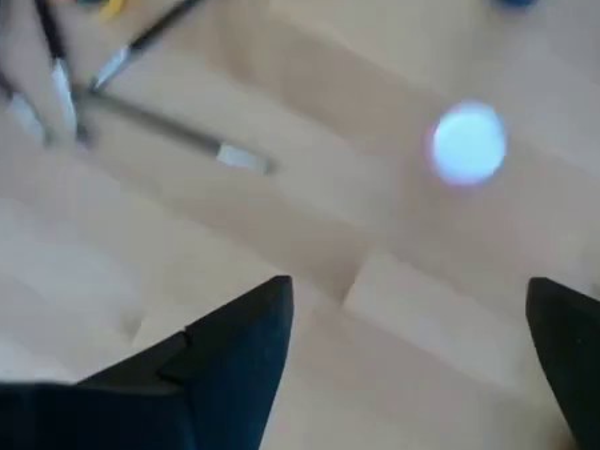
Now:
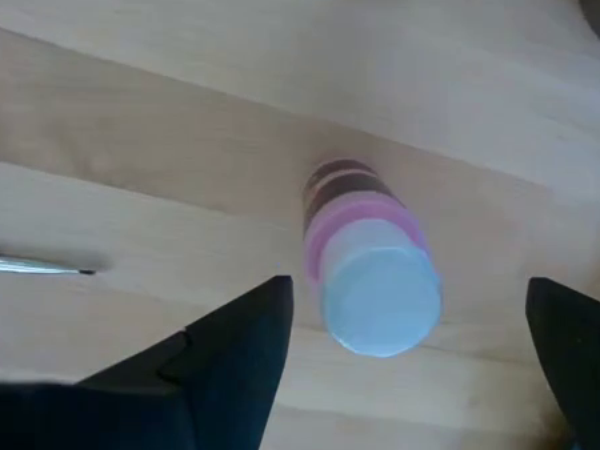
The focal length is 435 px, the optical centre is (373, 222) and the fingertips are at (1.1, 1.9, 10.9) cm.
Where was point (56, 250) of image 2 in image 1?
[252, 147]
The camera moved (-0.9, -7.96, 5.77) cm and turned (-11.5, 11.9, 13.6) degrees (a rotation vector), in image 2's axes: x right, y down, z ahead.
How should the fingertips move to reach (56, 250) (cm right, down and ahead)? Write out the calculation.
In image 1: (252, 147)
Lens distortion: small
Without the rotation = (252, 147) rotated by (11.5, -11.9, -13.6) degrees = (110, 89)
Parallax in y = 89 - 250 = -161 px
Pixels from centre = 89 - 222 = -133 px
Depth = (focal length * move down - pixels from centre * move ahead) / parallax = (435 * (-7.96) - (-133) * 5.77) / (-161) = (-3462.6 - (-767.41)) / (-161) = -2695.19 / (-161) = 16.7 cm
Right of the camera = (x - centre x) * depth / focal length = (56 - 373) * 16.7 / 435 = -12.2 cm
Down from the camera = (y - centre y) * depth / focal length = (250 - 222) * 16.7 / 435 = 1.1 cm
From the fingertips = (right, down, depth) - fingertips = (-12.2, 1.1, 16.7) - (1.1, 1.9, 10.9) = (-13.3, -0.8, 5.8) cm
Between the fingers? no
